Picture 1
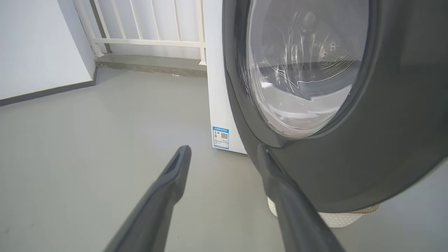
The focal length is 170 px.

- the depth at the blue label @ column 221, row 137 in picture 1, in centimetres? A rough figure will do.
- Around 68 centimeters.
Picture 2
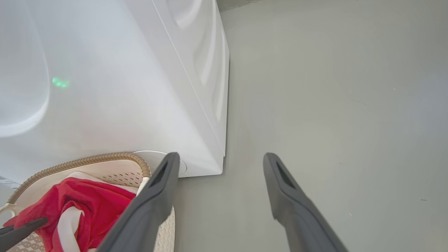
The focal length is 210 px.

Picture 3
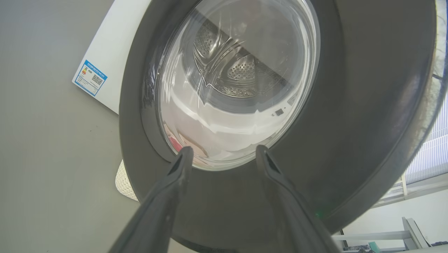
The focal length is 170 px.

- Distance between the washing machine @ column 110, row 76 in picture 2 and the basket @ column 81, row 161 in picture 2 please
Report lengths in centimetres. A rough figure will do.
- I get 20 centimeters.
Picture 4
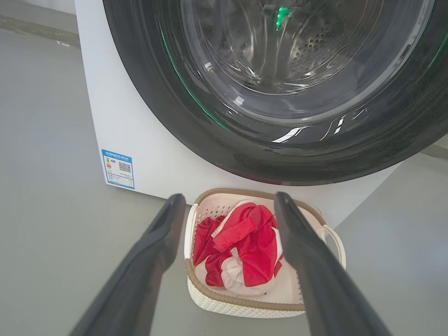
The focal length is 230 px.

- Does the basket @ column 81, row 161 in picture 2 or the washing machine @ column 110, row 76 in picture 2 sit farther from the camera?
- The basket lies farther out.
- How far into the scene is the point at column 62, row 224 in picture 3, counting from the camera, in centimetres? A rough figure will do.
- 38 centimeters from the camera.
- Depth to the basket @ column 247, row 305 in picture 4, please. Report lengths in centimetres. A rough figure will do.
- About 33 centimeters from the camera.
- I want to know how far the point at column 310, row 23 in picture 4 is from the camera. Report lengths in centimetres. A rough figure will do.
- Estimated at 31 centimeters.
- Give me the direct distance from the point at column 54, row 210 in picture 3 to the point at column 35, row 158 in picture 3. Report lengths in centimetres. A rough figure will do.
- I get 14 centimeters.
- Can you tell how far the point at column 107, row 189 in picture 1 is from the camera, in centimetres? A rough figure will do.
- Roughly 58 centimeters from the viewpoint.
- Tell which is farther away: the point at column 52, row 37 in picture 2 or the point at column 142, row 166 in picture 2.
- The point at column 142, row 166 in picture 2, by depth.
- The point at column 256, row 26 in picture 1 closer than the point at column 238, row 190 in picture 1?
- yes
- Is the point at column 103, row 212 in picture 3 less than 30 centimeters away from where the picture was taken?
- no
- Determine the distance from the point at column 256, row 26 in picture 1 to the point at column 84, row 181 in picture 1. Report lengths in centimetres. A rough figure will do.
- roughly 78 centimeters
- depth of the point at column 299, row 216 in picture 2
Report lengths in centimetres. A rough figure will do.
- 7 centimeters.
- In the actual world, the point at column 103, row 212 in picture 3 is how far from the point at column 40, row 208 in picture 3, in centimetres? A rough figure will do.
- Somewhere around 14 centimeters.
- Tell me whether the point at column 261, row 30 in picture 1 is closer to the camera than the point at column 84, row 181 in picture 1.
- yes
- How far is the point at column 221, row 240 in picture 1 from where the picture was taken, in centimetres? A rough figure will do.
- About 46 centimeters from the camera.
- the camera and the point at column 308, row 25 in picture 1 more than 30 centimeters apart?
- yes
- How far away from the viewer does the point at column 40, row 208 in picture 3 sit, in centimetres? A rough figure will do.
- Around 37 centimeters.
